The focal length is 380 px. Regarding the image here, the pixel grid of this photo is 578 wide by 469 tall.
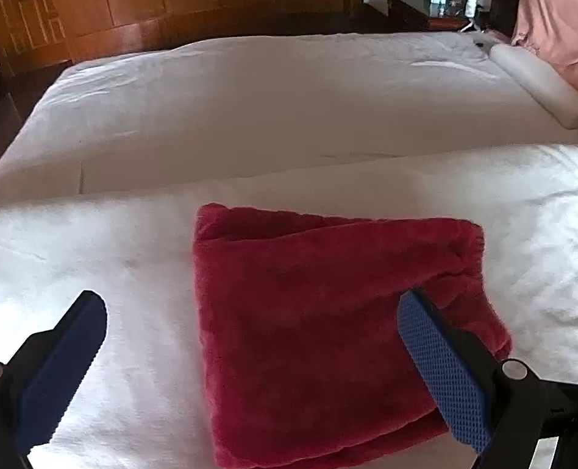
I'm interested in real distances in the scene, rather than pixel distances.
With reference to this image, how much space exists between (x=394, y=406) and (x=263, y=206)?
11.61 inches

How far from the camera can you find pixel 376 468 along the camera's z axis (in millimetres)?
304

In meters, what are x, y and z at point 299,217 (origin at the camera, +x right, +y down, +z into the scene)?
(0.010, -0.017, 0.366)

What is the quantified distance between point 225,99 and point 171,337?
0.702 metres

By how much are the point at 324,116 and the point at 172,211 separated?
1.689 feet

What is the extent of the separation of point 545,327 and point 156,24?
7.941 feet

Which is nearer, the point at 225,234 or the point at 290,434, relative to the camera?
the point at 290,434

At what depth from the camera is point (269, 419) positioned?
27.3 cm

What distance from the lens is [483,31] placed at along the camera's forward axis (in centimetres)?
126.3

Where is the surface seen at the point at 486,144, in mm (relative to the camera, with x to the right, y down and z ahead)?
(469, -196, 781)

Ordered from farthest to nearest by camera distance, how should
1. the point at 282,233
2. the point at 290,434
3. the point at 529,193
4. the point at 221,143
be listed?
1. the point at 221,143
2. the point at 529,193
3. the point at 282,233
4. the point at 290,434

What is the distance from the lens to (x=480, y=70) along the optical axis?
3.398 feet

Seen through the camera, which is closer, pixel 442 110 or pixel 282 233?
pixel 282 233

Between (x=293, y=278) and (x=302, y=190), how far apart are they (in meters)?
0.192

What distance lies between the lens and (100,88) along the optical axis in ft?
3.288

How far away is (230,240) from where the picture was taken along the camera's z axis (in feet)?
1.185

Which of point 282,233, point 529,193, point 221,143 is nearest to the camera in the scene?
point 282,233

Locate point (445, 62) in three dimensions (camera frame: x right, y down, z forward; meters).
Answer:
(0.531, -0.545, 1.073)

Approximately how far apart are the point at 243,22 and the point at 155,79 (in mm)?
1356

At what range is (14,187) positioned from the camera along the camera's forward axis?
0.708 meters

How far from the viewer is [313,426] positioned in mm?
268

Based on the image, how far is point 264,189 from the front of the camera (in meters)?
0.496

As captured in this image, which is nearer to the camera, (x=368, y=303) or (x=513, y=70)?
(x=368, y=303)
